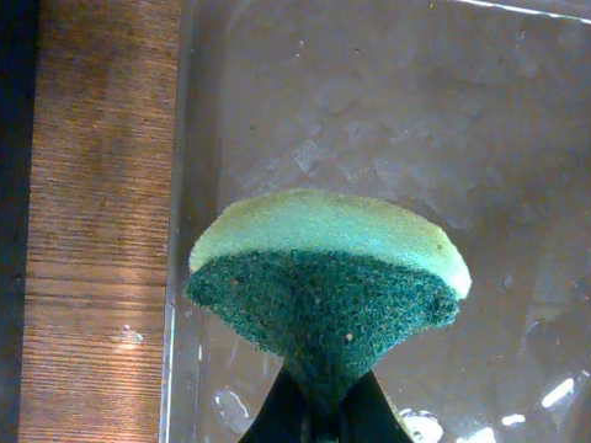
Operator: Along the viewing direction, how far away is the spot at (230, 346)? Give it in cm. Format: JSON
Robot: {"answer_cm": 18.8}
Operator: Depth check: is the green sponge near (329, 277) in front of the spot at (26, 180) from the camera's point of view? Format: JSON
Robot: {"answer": true}
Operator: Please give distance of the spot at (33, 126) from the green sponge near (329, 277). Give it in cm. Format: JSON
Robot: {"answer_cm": 16.2}
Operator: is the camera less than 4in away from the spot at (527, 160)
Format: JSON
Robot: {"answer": false}
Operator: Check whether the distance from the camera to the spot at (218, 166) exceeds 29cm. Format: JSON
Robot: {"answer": false}
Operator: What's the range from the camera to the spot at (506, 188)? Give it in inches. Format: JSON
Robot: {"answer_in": 7.2}
